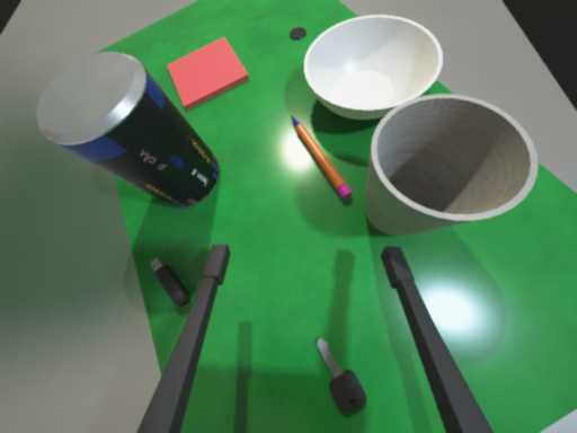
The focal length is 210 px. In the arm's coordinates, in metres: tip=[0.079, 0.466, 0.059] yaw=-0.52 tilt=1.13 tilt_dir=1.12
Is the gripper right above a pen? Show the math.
Pen: pixel (322, 160)
Spot straight below the gripper: (309, 259)
Offset right in the picture ≈ 0.016 m
Offset up in the picture ≈ 0.093 m
Picture right, in the arm's axes = (cos(yaw), sin(yaw)) = (cos(-0.52), sin(-0.52)) = (0.868, -0.497)
Picture up, in the arm's axes = (-sin(yaw), cos(yaw)) = (0.497, 0.868)
Move = offset right × picture right + offset up × picture up = 0.016 × (0.868, -0.497) + 0.093 × (0.497, 0.868) = (0.060, 0.073) m
Target = tip + move = (0.079, 0.466) + (0.060, 0.073) = (0.139, 0.539) m
Distance to move = √(0.060² + 0.073²) = 0.094 m
Lined up (within 0.02 m)? 0.094 ≥ 0.02, so no
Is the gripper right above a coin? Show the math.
Coin: pixel (298, 33)
Spot straight below the gripper: (309, 259)
Offset right in the picture ≈ -0.011 m
Offset up in the picture ≈ 0.300 m
Picture right, in the arm's axes = (cos(yaw), sin(yaw)) = (cos(-0.52), sin(-0.52)) = (0.868, -0.497)
Picture up, in the arm's axes = (-sin(yaw), cos(yaw)) = (0.497, 0.868)
Move = offset right × picture right + offset up × picture up = -0.011 × (0.868, -0.497) + 0.300 × (0.497, 0.868) = (0.140, 0.266) m
Target = tip + move = (0.079, 0.466) + (0.140, 0.266) = (0.219, 0.732) m
Distance to move = √(0.140² + 0.266²) = 0.301 m
Lined up (within 0.02 m)? 0.301 ≥ 0.02, so no
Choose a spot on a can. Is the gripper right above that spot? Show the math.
Can: pixel (127, 129)
Spot straight below the gripper: (309, 259)
Offset right in the picture ≈ -0.103 m
Offset up in the picture ≈ 0.065 m
Picture right, in the arm's axes = (cos(yaw), sin(yaw)) = (cos(-0.52), sin(-0.52)) = (0.868, -0.497)
Picture up, in the arm's axes = (-sin(yaw), cos(yaw)) = (0.497, 0.868)
Move = offset right × picture right + offset up × picture up = -0.103 × (0.868, -0.497) + 0.065 × (0.497, 0.868) = (-0.057, 0.108) m
Target = tip + move = (0.079, 0.466) + (-0.057, 0.108) = (0.022, 0.574) m
Distance to move = √((-0.057)² + 0.108²) = 0.122 m
Lined up (within 0.02 m)? 0.122 ≥ 0.02, so no
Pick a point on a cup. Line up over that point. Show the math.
Cup: pixel (446, 165)
Spot straight below the gripper: (309, 259)
Offset right in the picture ≈ 0.104 m
Offset up in the picture ≈ 0.063 m
Picture right, in the arm's axes = (cos(yaw), sin(yaw)) = (cos(-0.52), sin(-0.52)) = (0.868, -0.497)
Picture up, in the arm's axes = (-sin(yaw), cos(yaw)) = (0.497, 0.868)
Move = offset right × picture right + offset up × picture up = 0.104 × (0.868, -0.497) + 0.063 × (0.497, 0.868) = (0.122, 0.003) m
Target = tip + move = (0.079, 0.466) + (0.122, 0.003) = (0.201, 0.469) m
Distance to move = √(0.122² + 0.003²) = 0.122 m
Already lined up (within 0.02 m)? 0.122 ≥ 0.02, so no
